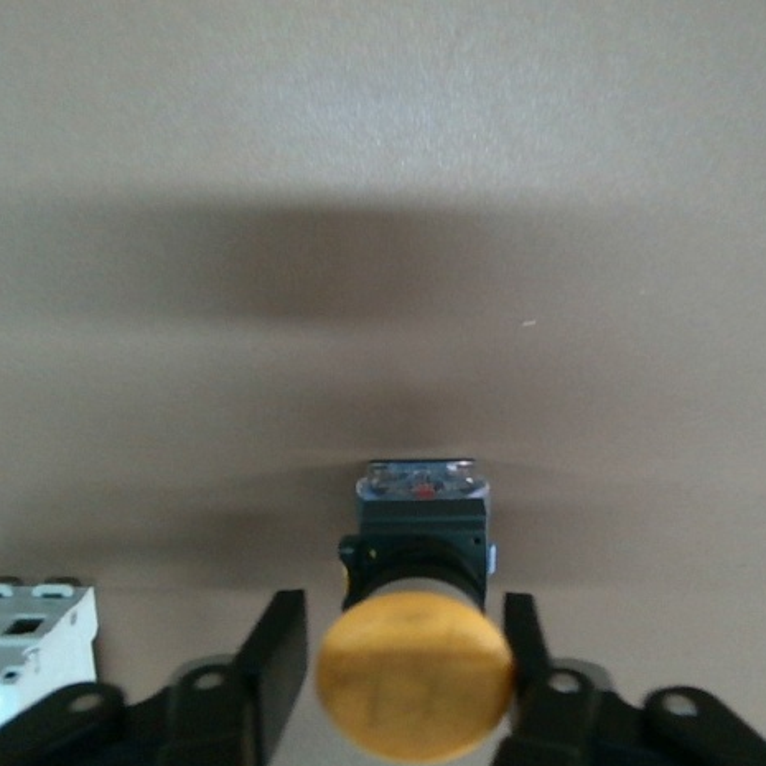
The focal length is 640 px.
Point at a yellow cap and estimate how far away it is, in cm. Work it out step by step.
Position in the image: (415, 667)
Opposite edges: (327, 633), (500, 719)
Apparent size = √((500 - 327)² + (719 - 633)²) = 193 px
Actual size ≈ 3.8 cm
Distance from the camera = focal length × actual size / apparent size = 640 × 3.8 / 193 = 12.6 cm
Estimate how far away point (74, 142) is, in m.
0.159
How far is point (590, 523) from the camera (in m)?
0.202
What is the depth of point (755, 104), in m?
0.169
